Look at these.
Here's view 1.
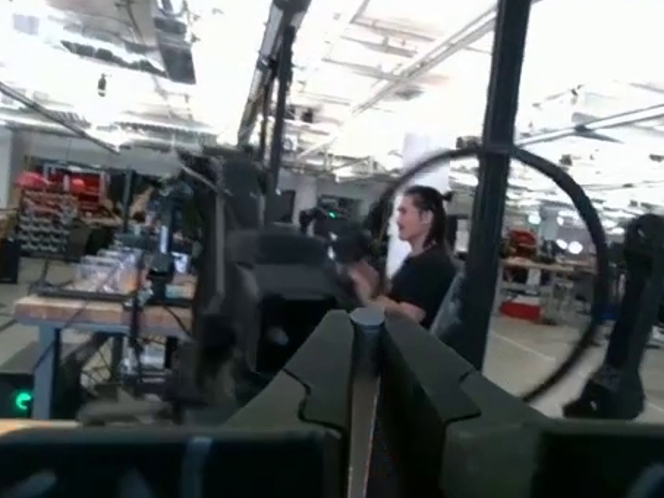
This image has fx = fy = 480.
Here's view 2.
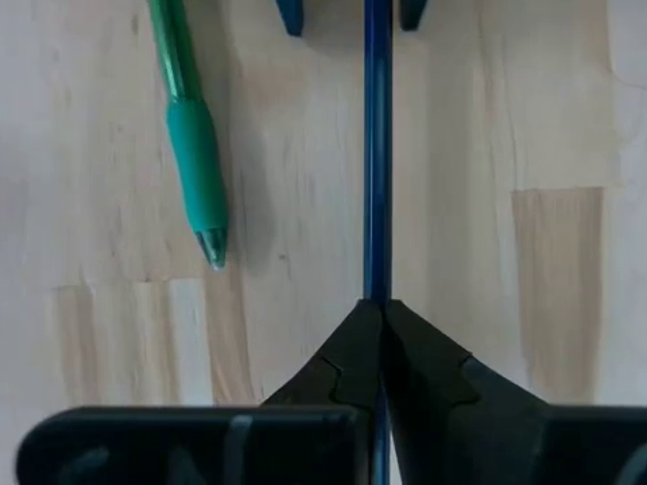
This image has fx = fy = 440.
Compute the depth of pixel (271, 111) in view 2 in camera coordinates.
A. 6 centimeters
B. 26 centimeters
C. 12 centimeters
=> C
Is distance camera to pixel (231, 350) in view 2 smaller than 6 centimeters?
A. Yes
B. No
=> B
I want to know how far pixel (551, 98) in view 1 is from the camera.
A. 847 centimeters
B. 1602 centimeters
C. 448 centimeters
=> C
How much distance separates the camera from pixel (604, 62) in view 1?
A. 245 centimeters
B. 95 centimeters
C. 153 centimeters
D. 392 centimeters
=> D
